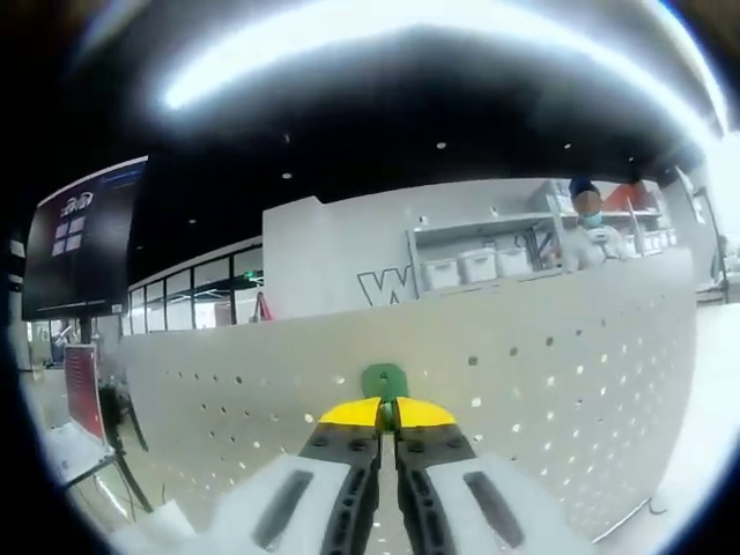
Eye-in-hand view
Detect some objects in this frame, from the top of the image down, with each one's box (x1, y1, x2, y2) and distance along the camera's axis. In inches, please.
metal shelf: [414, 210, 661, 246]; 84.6 in
white storage bin: [458, 247, 497, 283]; 78.3 in
white storage bin: [496, 249, 533, 276]; 79.0 in
white storage bin: [422, 259, 461, 290]; 80.4 in

